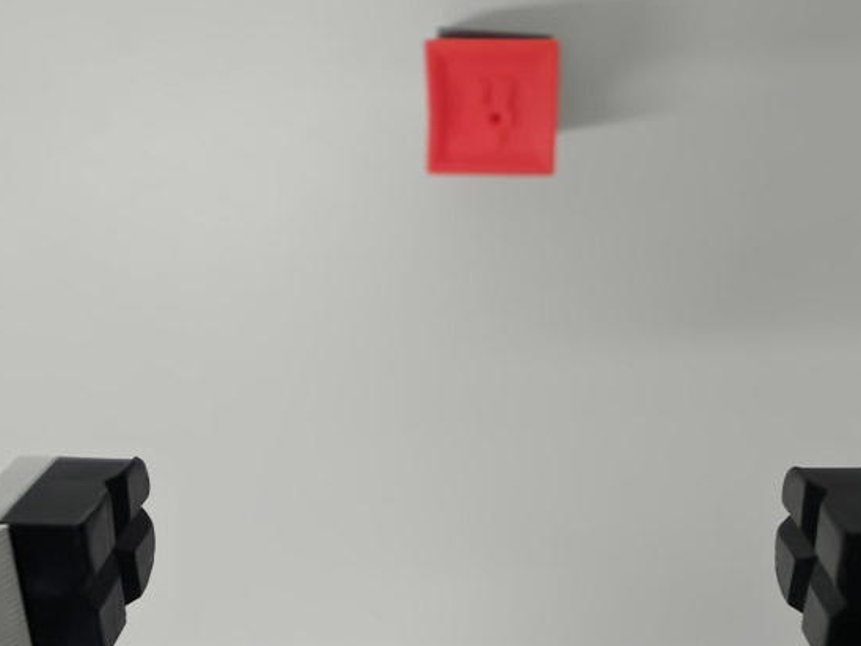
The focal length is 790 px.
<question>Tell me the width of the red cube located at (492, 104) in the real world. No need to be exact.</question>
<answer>Approximately 5 cm</answer>
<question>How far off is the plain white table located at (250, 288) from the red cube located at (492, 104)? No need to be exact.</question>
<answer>Approximately 21 cm</answer>
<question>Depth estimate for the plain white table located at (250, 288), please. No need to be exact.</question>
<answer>Approximately 46 cm</answer>
